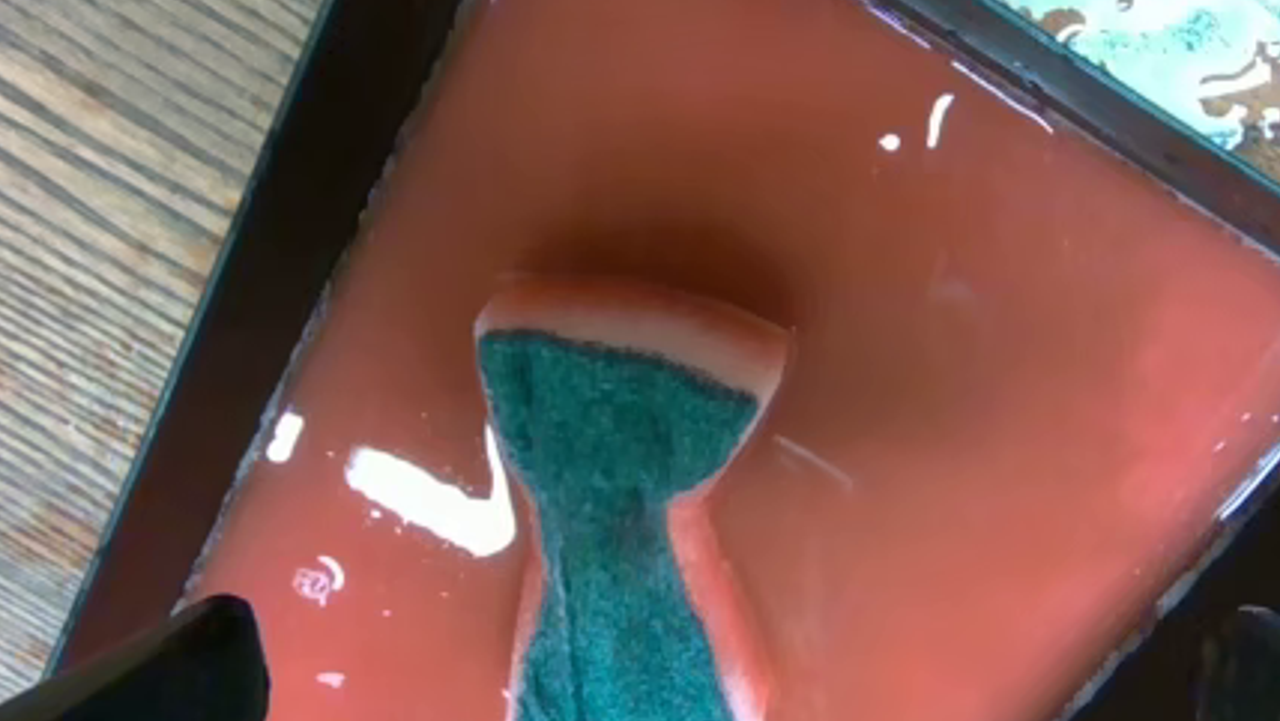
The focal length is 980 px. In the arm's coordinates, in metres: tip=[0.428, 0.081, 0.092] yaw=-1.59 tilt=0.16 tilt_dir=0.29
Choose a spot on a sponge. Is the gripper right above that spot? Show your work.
Sponge: at (629, 369)
Where the gripper would land: (751, 388)
Offset right in the image ≈ -0.020 m
Offset up in the image ≈ 0.004 m
Image right, in the arm's axes = (cos(yaw), sin(yaw)) = (cos(-1.59), sin(-1.59)) = (-0.019, -1.000)
Image up, in the arm's axes = (-sin(yaw), cos(yaw)) = (1.000, -0.019)
Move = offset right · image right + offset up · image up = -0.020 · (-0.019, -1.000) + 0.004 · (1.000, -0.019) = (0.004, 0.020) m
Goal = tip + move = (0.428, 0.081) + (0.004, 0.020) = (0.432, 0.101) m
Distance to move = √(0.004² + 0.020²) = 0.02040 m
Lined up (within 0.02 m)? 0.02040 ≥ 0.02, so no
